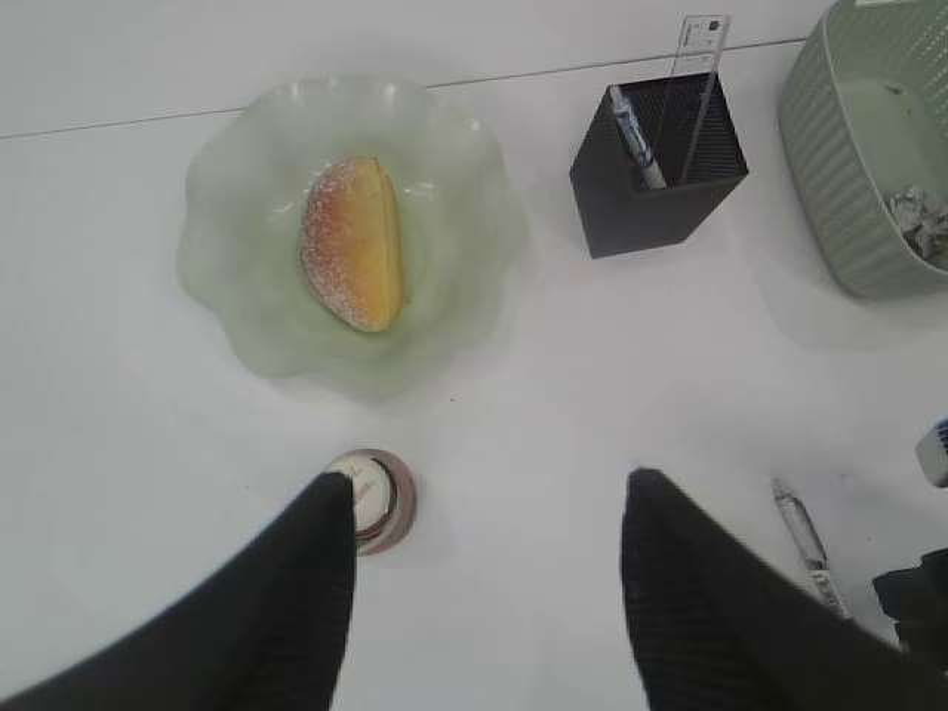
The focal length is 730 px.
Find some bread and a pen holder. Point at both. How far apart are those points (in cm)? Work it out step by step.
Bread: pixel (350, 252), depth: about 44.9 cm
Pen holder: pixel (627, 215), depth: about 45.5 cm
Gap across the image: about 17.3 cm
Depth gap = 45.5 - 44.9 = 0.6 cm
Straight-line distance = sqrt(gap across the image^2 + depth gap^2) = sqrt(17.3^2 + 0.6^2) = 17.3 cm
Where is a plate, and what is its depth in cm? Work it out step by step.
Pixel: (252, 178)
Edge pixels: (187, 203), (515, 260)
Apparent size = sqrt((515 - 187)^2 + (260 - 203)^2) = 333 px
Real size: about 21.0 cm
Depth = focal length * real size / apparent size = 730 * 21.0 / 333 = 46.0 cm
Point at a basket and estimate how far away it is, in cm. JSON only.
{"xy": [864, 104], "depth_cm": 58.1}
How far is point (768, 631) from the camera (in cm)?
7.4
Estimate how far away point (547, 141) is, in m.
0.554
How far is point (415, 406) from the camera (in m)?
0.490
